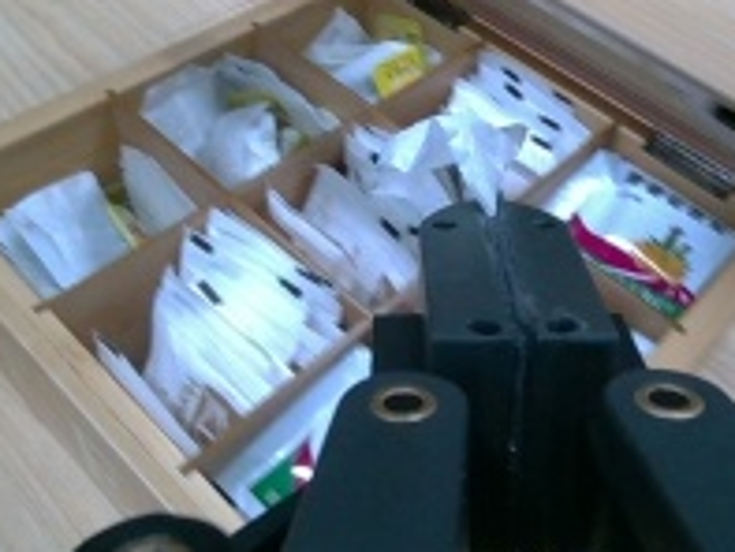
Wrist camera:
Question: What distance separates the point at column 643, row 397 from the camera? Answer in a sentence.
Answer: The point at column 643, row 397 is at a depth of 7.2 cm.

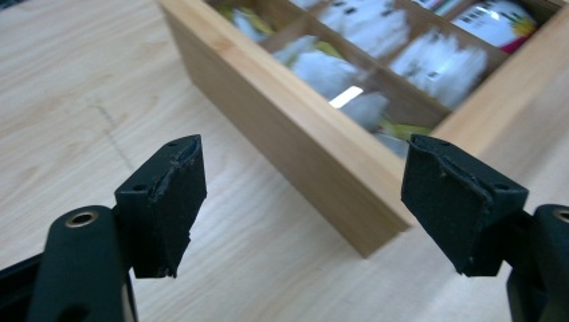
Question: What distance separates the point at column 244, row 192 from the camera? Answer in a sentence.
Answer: The point at column 244, row 192 is at a depth of 22.9 cm.

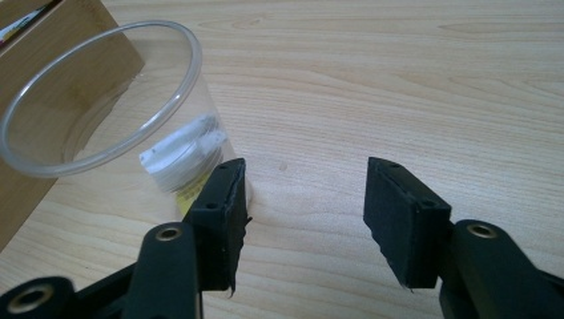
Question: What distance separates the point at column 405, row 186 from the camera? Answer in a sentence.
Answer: The point at column 405, row 186 is at a depth of 8.0 cm.

